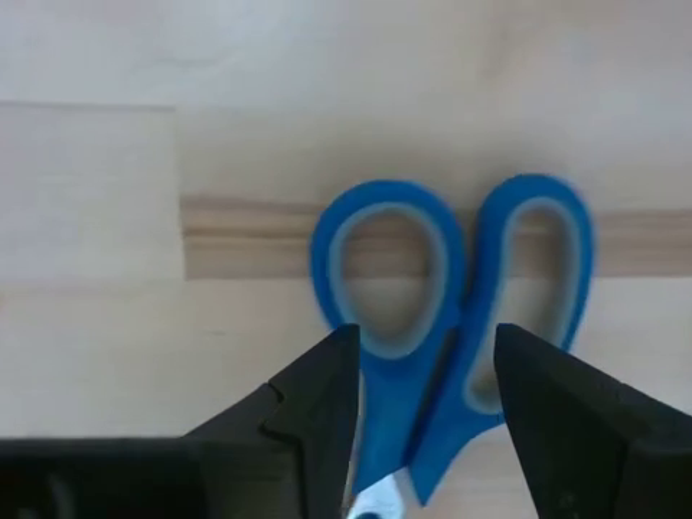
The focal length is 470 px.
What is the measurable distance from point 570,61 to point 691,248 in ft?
0.219

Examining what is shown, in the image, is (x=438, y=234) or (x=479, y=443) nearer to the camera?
(x=438, y=234)

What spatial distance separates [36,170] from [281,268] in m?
0.064

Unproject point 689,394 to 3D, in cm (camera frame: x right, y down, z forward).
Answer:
(11.3, 4.4, 14.3)

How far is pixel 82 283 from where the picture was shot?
0.425 feet

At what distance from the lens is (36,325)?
0.132 meters

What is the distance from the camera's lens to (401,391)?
129 millimetres

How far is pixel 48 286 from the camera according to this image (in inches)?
5.10

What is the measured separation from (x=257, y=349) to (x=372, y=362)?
0.033 meters

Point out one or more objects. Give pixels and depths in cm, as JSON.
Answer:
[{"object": "small blue-handled scissors", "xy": [450, 309], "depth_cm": 12.5}]

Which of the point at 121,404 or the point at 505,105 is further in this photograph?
the point at 121,404

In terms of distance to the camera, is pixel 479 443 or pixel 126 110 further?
pixel 479 443

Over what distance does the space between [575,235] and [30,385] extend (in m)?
0.157

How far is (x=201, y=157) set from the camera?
12.1 cm

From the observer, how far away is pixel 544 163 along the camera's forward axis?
12.3 centimetres

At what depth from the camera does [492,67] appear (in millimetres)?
116

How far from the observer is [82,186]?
0.123 meters

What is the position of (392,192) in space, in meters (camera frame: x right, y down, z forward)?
(0.012, -0.017, 0.118)
